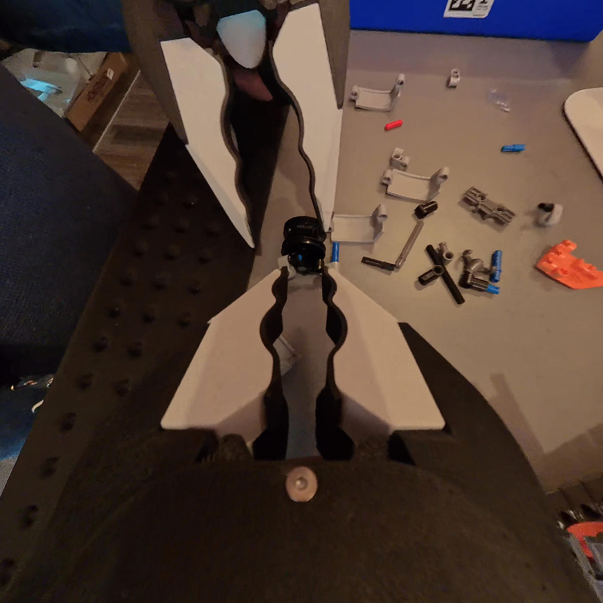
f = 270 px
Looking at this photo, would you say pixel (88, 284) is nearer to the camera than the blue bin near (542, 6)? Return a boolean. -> true
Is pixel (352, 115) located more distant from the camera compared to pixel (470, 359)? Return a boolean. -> true
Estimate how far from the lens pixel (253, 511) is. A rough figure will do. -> 5 centimeters
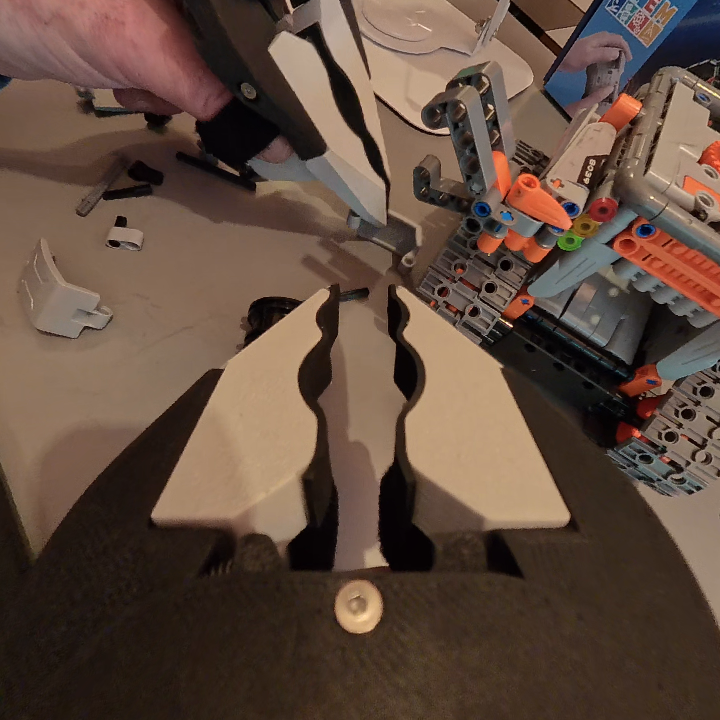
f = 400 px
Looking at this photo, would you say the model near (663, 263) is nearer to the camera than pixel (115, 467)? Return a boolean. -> false
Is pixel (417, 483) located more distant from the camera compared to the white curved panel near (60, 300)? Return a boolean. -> false
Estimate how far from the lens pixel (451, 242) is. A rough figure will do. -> 17 centimeters
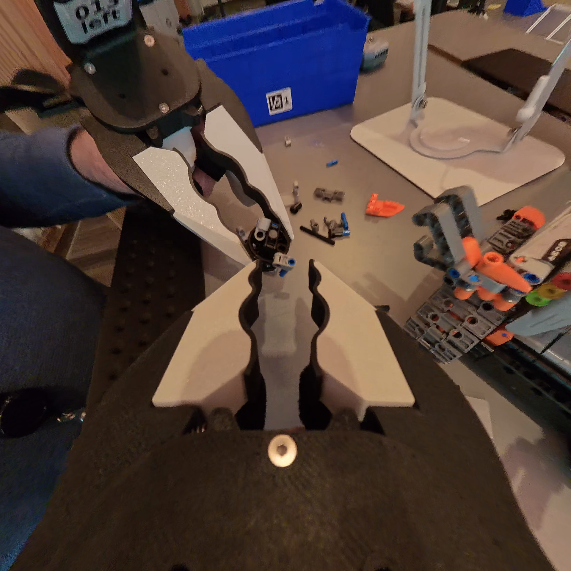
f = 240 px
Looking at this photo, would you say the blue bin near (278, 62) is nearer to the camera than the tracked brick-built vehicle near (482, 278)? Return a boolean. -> false
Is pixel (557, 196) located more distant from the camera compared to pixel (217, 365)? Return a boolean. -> true
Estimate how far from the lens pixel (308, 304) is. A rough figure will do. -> 23 centimeters
